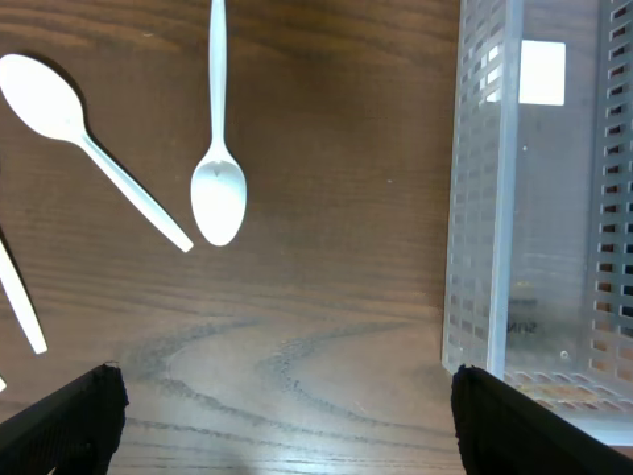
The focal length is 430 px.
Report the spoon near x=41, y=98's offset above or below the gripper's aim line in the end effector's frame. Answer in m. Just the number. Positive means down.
-0.032

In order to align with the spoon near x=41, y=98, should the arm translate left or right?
left

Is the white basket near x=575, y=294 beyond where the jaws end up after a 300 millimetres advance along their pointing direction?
Nope

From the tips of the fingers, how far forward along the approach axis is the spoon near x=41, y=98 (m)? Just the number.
0.223

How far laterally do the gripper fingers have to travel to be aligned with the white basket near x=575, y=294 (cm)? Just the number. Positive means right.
+21.1

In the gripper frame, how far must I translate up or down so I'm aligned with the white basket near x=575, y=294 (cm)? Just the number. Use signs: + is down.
+9.9

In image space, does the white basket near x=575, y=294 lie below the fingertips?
Nope

